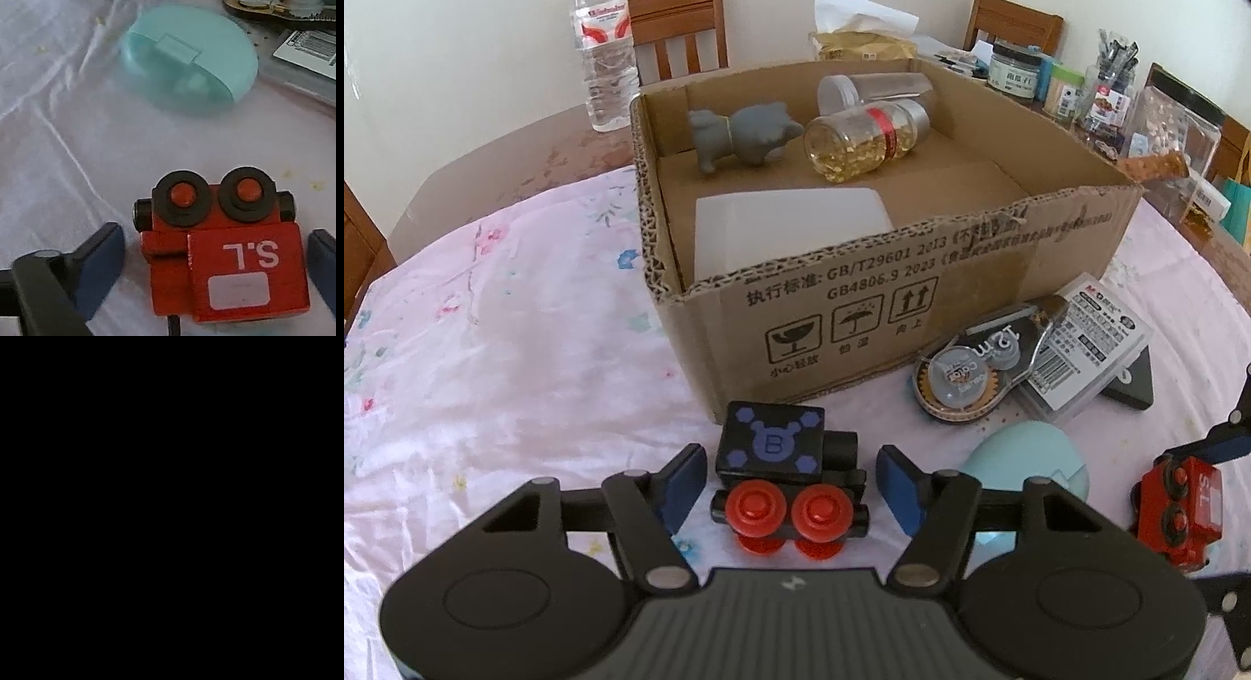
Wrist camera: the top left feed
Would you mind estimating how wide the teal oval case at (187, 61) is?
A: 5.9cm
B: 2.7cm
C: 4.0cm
A

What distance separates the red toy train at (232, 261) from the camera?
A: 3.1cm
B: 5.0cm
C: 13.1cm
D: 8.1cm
C

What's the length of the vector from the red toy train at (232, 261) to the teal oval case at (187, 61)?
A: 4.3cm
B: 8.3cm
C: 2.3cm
B

